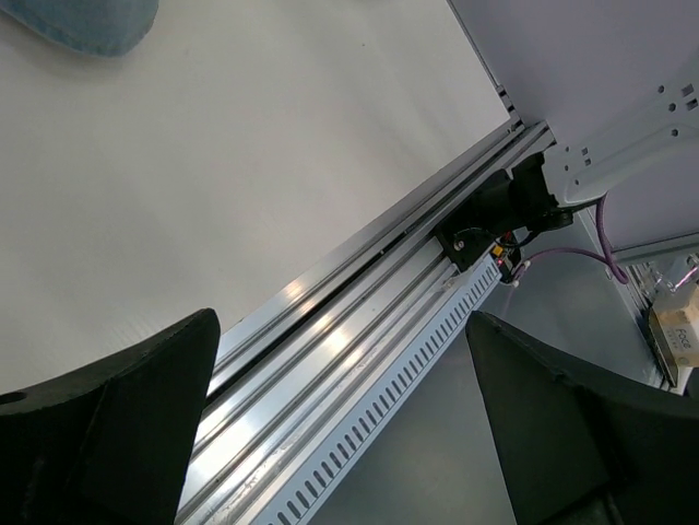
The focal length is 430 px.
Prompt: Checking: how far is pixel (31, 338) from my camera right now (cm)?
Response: 28.4 cm

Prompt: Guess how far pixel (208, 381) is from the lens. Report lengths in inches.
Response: 5.4 in

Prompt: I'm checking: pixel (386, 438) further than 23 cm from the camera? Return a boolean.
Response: true

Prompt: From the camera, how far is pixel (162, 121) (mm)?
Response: 368 mm

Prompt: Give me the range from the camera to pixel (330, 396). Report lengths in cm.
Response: 40.1 cm

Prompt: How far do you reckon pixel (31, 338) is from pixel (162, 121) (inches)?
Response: 7.9 in

